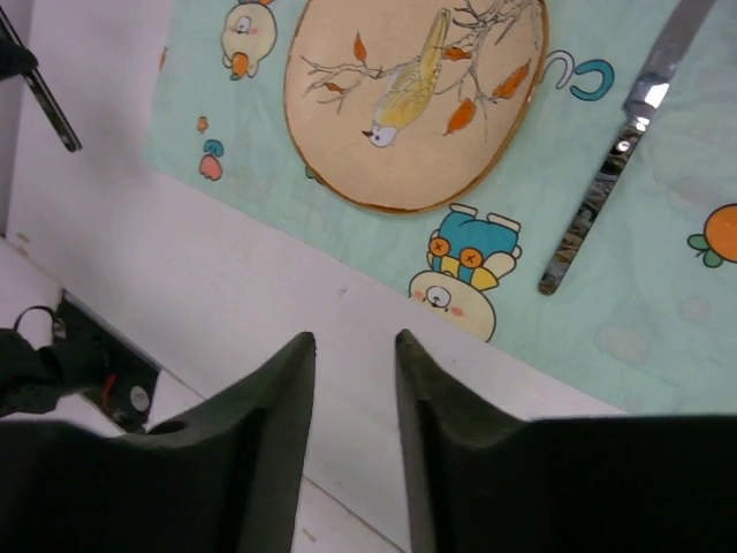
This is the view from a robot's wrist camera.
(1) Tell me how far it is between point (x=463, y=144) and point (x=253, y=501). Use m. A rough figure will do. Reply in plain English.
Solution: I get 0.29 m.
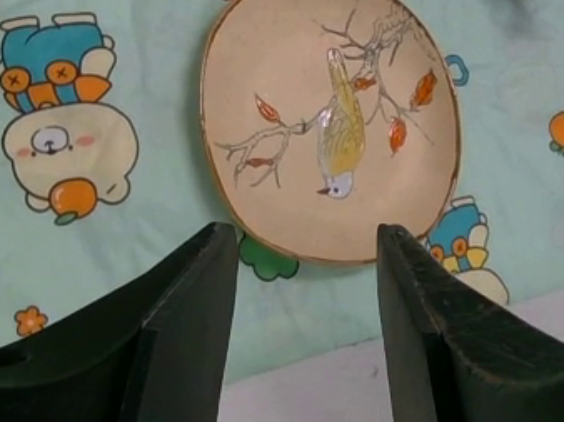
(2) Tell me how far it is between point (x=107, y=40) and point (x=84, y=221). Use m. A rough figure will do. Reply in plain English.
Solution: I get 0.11 m.
